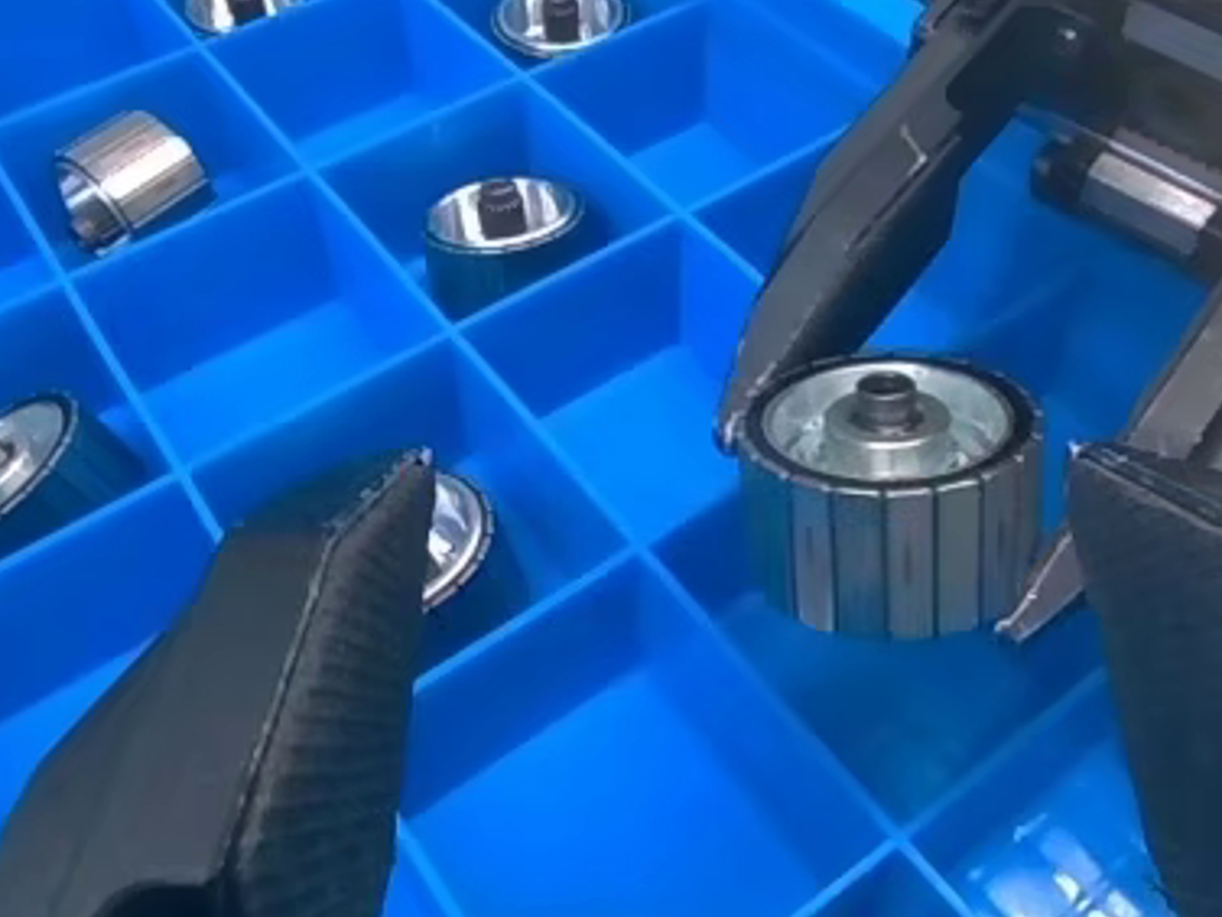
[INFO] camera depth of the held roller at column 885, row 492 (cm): 15
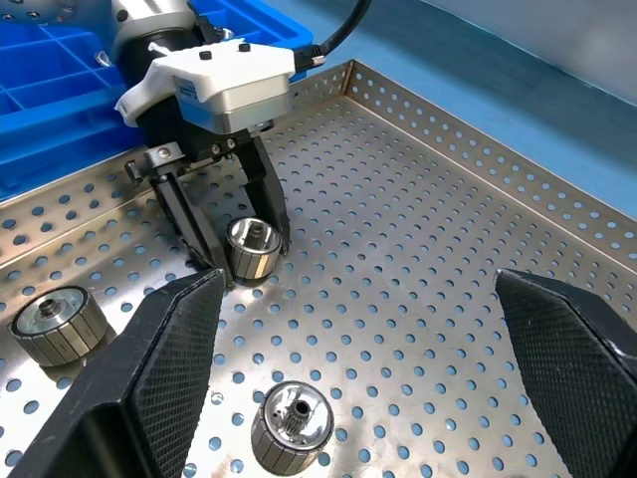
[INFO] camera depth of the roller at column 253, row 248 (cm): 24
